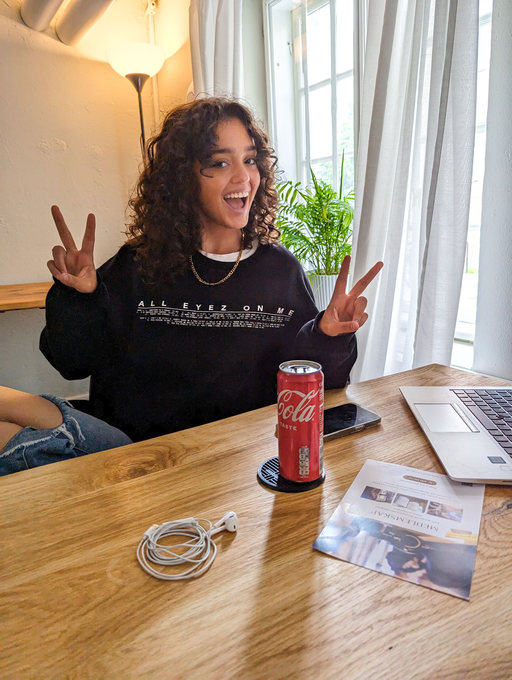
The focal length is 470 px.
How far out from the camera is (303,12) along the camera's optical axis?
2.50m

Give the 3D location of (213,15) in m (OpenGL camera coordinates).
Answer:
(-0.22, 1.65, -2.37)

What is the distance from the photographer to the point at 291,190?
2252 millimetres

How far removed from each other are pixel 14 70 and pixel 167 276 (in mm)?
2191

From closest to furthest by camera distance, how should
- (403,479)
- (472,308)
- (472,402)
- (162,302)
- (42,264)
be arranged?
(403,479), (472,402), (162,302), (472,308), (42,264)

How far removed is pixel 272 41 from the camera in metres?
2.66

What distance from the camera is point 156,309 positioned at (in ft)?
4.37

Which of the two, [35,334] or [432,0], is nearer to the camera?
[432,0]

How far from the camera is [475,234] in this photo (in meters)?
1.76

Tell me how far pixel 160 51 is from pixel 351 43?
1.09 metres

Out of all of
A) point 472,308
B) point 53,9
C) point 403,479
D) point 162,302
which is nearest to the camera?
point 403,479

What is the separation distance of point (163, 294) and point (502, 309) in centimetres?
100

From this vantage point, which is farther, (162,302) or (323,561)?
(162,302)

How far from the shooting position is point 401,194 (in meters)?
1.68

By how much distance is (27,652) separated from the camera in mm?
430

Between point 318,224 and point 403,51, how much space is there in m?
0.70

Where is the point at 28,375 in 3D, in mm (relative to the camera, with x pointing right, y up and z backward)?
(-1441, -223, -2969)

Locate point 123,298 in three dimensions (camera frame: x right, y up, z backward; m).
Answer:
(-0.39, 0.12, -1.37)

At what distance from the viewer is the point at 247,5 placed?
2633mm

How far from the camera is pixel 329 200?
2.02 metres

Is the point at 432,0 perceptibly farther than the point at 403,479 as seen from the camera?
Yes

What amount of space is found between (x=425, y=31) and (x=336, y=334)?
115 cm

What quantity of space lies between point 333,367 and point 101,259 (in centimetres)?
241
